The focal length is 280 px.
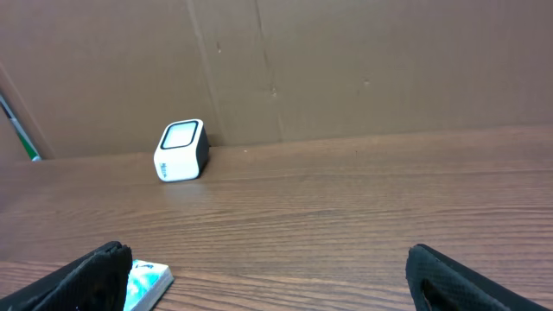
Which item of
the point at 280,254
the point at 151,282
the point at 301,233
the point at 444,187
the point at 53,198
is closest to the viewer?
the point at 151,282

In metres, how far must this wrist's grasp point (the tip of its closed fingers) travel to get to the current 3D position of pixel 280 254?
0.264

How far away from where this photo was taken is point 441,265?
0.257 ft

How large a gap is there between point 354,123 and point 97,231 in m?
0.529

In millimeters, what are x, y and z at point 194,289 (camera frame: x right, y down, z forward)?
(-90, 154, 317)

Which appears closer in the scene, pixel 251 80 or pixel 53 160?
pixel 251 80

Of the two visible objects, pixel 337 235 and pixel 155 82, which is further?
pixel 155 82

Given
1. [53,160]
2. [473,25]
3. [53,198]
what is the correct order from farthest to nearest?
[53,160] → [53,198] → [473,25]

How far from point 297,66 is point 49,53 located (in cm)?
64.4

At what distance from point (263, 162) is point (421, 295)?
500 millimetres

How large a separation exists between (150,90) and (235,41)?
0.845 ft

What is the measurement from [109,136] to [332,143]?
2.046ft

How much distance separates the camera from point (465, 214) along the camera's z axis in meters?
0.349

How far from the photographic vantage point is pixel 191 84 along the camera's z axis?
656mm

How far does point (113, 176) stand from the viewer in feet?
2.149

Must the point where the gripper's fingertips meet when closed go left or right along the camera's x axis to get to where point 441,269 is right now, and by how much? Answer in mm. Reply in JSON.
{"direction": "right", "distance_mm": 47}

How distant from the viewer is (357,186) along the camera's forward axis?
0.448 m

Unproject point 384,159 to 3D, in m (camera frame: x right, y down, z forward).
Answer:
(0.199, 0.009, 0.507)

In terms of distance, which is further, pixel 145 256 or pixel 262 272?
pixel 145 256

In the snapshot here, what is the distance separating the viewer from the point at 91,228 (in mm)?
471

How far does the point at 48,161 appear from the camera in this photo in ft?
2.783

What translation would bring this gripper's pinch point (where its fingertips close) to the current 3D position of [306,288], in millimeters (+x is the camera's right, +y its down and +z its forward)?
(34, 107, 198)

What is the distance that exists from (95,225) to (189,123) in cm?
26.5

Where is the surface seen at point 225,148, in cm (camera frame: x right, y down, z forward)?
(-12.2, -1.5, 69.6)

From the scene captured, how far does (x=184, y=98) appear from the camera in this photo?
67.8 centimetres

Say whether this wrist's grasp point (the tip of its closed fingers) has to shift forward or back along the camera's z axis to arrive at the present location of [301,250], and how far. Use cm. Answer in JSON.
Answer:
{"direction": "forward", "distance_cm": 24.9}

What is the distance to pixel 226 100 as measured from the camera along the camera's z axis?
65.5 centimetres
